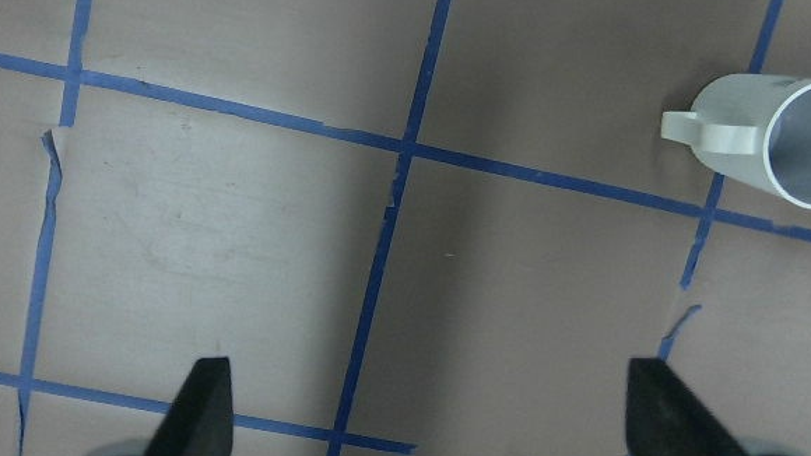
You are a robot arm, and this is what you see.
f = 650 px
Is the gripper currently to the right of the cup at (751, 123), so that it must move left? No
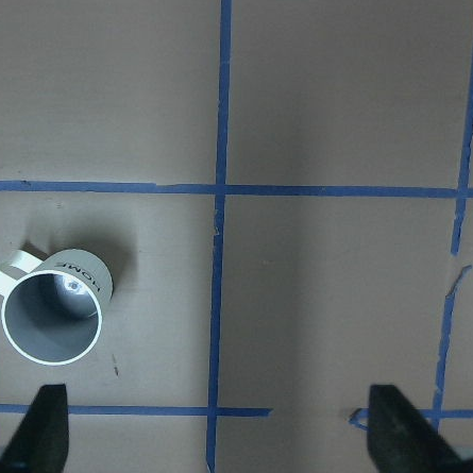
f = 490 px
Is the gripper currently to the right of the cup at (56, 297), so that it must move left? Yes
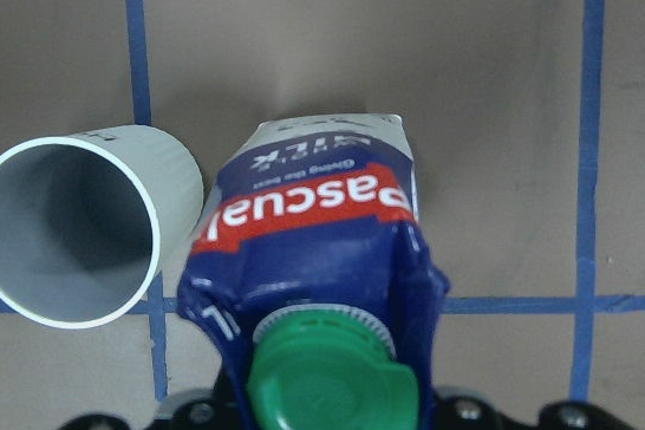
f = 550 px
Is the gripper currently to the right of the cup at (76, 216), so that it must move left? Yes
